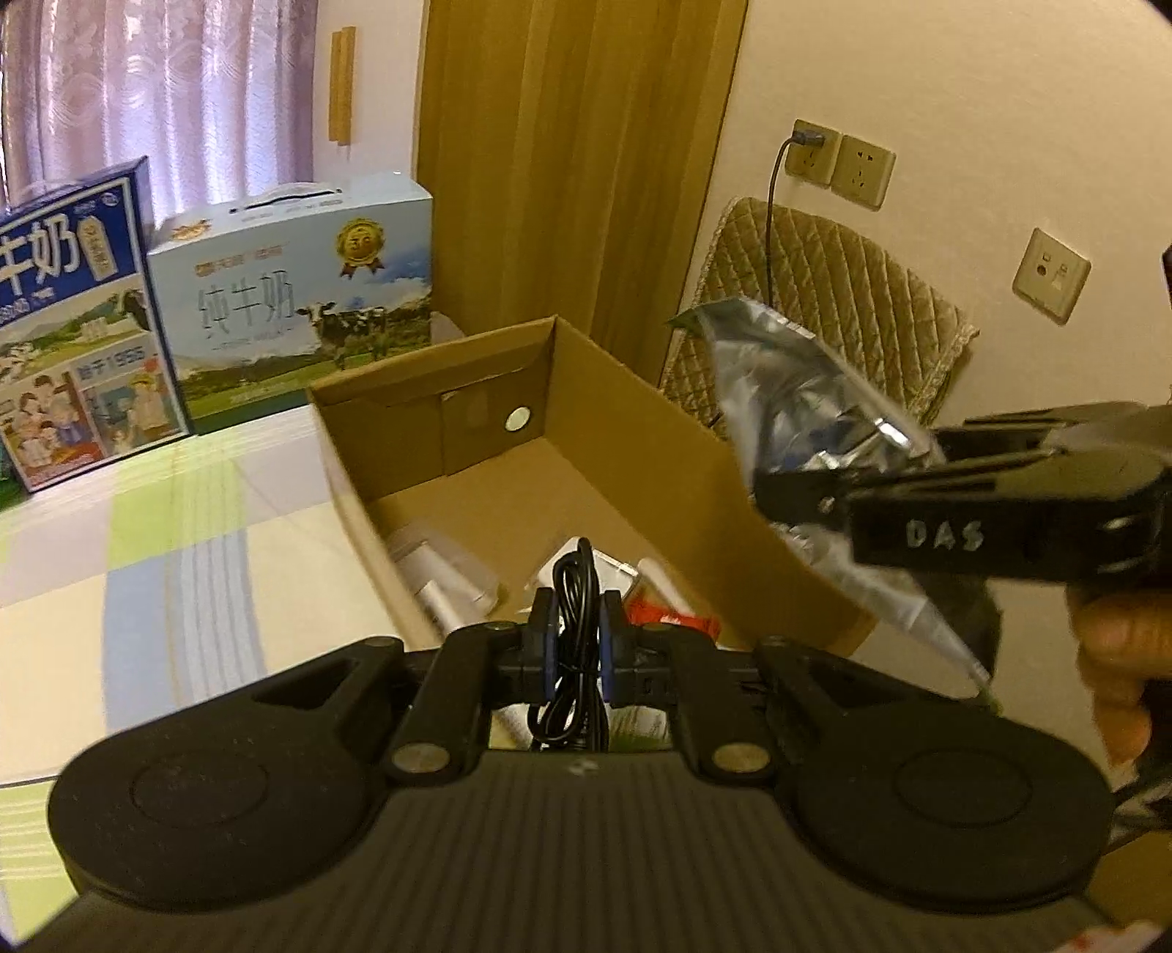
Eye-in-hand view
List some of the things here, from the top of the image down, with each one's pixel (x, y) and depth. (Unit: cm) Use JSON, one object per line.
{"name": "brown wooden door", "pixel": [566, 150], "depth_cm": 64.5}
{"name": "wall socket", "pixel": [816, 165], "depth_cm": 64.9}
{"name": "wall socket", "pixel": [862, 172], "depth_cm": 59.6}
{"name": "quilted beige chair", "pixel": [830, 279], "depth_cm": 65.5}
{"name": "light blue milk carton", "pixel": [261, 298], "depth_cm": 42.0}
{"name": "brown cardboard box", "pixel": [512, 443], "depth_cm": 50.4}

